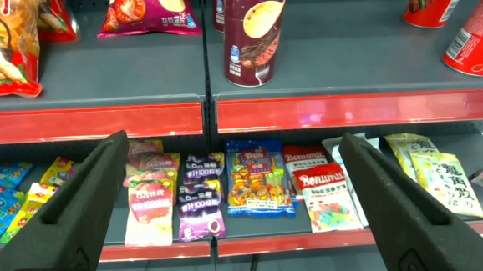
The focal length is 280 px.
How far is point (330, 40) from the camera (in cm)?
43.9
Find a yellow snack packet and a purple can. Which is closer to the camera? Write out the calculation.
Yellow snack packet: pixel (443, 179), depth ≈ 72.6 cm
Purple can: pixel (253, 15), depth ≈ 28.7 cm
Compare the depths: 28.7 < 72.6
Closer: purple can
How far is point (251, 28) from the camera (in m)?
0.30
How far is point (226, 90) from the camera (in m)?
0.35
